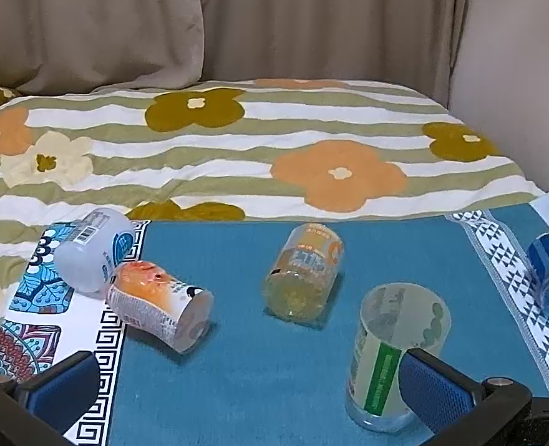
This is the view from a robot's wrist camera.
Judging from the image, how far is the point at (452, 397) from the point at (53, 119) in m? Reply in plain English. The distance from the point at (452, 397) to the point at (53, 119) is 1.295 meters.
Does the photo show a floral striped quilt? Yes
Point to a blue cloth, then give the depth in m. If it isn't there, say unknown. (246, 396), 0.363 meters
